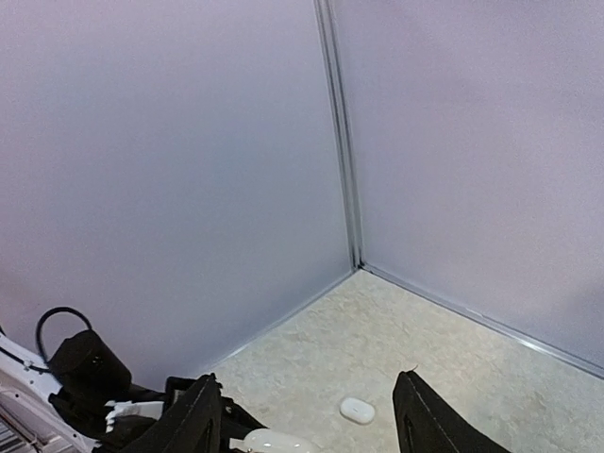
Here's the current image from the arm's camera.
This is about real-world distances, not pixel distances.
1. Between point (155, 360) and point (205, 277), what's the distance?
Approx. 22.7 cm
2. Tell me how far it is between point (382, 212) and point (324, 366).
Approx. 40.9 cm
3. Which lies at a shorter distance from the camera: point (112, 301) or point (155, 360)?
Point (112, 301)
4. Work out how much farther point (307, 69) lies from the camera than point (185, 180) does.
Approx. 10.5 cm
